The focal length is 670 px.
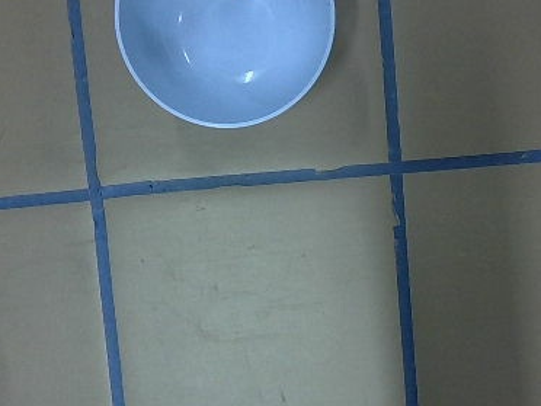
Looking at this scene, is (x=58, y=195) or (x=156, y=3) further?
(x=58, y=195)

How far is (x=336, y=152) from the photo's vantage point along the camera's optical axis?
0.534m

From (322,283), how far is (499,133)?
185 millimetres

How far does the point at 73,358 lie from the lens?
1.871 feet

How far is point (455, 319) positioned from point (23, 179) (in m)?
0.365

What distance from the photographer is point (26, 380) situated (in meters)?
0.575

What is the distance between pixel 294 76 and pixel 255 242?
14.0cm

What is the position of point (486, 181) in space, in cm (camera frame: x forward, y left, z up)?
(52.4, -17.2, 1.7)

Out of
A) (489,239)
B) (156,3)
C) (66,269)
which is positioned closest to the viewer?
(156,3)

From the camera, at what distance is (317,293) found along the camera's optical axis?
546 mm

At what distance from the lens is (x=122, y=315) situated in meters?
0.563

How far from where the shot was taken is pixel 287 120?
21.06 inches

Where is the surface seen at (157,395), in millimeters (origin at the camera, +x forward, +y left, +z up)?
(567, 92, -158)

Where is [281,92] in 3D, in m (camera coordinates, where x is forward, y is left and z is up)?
(0.485, -0.008, 0.079)

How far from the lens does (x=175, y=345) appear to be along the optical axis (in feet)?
1.842

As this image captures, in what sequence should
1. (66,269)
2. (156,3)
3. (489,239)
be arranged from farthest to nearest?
(66,269)
(489,239)
(156,3)

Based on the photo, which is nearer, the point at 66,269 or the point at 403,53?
the point at 403,53

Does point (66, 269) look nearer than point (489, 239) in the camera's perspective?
No

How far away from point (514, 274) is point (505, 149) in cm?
10.1

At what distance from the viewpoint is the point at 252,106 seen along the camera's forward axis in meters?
0.492

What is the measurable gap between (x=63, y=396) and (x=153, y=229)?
6.29 inches

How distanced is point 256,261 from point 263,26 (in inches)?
7.25

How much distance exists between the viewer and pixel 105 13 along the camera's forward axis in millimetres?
541
